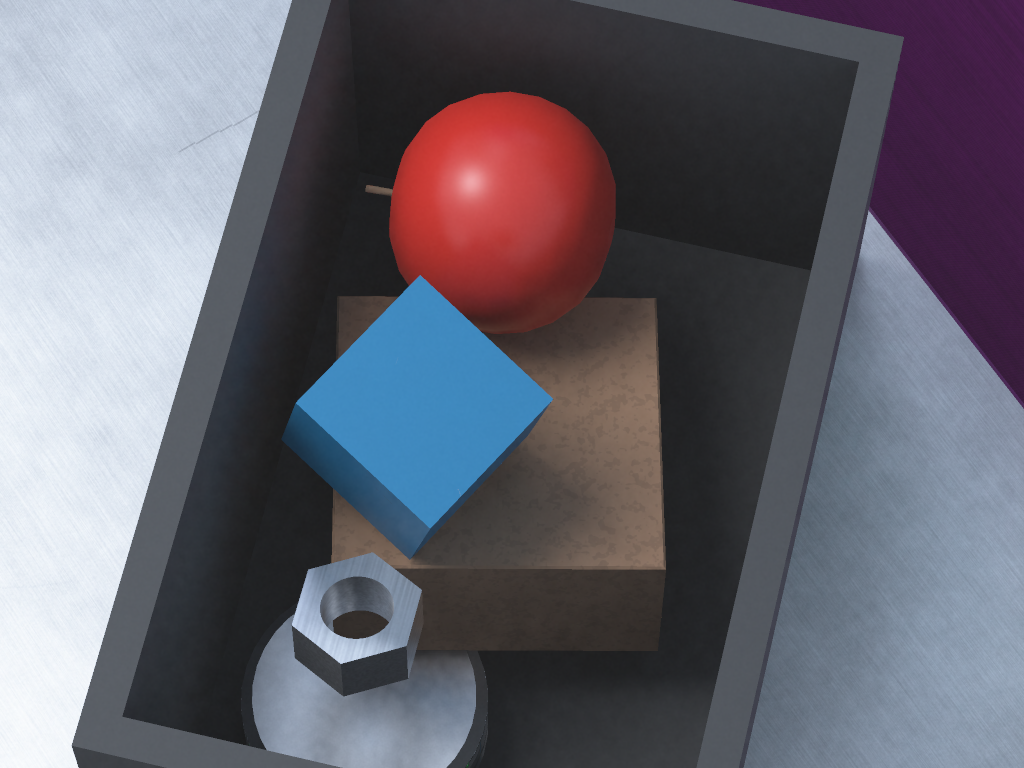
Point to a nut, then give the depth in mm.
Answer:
[350,594], 1306 mm

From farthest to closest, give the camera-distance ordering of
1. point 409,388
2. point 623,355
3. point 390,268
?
point 390,268 → point 623,355 → point 409,388

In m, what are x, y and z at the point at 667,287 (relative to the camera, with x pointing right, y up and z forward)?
(0.057, 0.035, 1.453)

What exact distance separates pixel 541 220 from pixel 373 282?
0.160 metres

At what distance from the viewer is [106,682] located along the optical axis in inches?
47.90

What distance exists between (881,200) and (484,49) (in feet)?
2.558

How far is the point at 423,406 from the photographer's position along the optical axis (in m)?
1.264

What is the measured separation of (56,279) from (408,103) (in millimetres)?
152

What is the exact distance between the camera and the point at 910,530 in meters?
1.419

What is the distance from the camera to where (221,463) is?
4.252ft

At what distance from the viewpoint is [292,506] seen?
1419 millimetres

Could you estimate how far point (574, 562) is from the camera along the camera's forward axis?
131.3 cm

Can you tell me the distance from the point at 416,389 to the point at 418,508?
39 millimetres

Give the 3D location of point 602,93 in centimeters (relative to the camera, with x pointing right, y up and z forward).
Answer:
(3.1, 10.0, 136.6)

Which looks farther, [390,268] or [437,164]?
[390,268]

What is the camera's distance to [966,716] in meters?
1.392

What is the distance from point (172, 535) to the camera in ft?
4.054
